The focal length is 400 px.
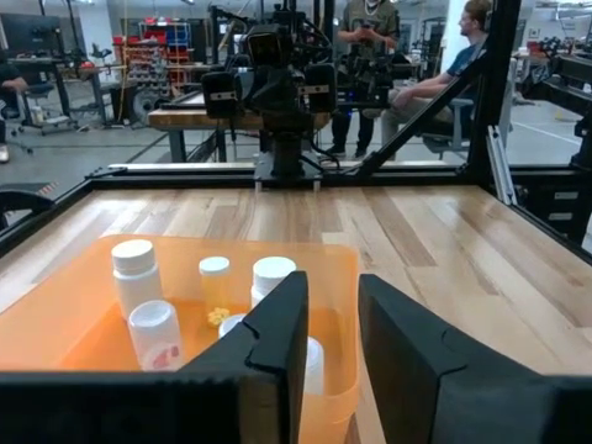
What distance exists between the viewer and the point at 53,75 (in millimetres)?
4541

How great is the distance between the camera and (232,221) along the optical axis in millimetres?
620

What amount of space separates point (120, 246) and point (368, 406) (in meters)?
0.259

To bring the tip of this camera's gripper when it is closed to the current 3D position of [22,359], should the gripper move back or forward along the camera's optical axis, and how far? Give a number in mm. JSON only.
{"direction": "forward", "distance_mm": 190}

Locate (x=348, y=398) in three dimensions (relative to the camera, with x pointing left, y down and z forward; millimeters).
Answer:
(-30, 102, 228)

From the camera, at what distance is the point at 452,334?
0.070 meters

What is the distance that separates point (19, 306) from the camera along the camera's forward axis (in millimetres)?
300

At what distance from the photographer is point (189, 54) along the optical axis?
4073mm

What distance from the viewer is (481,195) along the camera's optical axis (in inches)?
28.16

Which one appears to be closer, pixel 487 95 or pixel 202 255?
pixel 202 255

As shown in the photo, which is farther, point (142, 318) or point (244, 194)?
point (244, 194)

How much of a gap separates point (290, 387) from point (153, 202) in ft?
2.231

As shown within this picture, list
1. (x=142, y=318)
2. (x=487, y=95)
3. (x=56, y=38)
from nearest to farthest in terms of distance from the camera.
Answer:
1. (x=142, y=318)
2. (x=487, y=95)
3. (x=56, y=38)

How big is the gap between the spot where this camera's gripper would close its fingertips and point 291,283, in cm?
1.7

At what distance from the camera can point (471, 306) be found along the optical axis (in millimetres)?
408

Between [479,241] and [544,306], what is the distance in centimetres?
15.4

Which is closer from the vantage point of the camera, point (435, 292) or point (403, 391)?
point (403, 391)

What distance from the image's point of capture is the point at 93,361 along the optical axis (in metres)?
0.338

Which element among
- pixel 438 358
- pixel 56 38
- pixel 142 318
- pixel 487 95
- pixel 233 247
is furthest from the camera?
pixel 56 38

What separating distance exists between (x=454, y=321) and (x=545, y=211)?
53.2cm

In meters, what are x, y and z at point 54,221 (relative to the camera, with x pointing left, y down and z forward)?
(0.380, -0.001, 0.631)

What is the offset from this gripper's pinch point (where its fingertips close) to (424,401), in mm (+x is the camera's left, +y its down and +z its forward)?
(-9, 9, -46)

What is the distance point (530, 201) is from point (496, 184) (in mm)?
114

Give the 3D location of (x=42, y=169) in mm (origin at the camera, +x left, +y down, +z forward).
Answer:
(2286, -473, 3608)

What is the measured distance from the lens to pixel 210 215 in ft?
2.127

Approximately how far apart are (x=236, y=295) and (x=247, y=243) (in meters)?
0.059

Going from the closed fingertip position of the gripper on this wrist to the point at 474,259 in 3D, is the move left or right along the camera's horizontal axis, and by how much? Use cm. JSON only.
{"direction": "right", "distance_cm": 21.2}
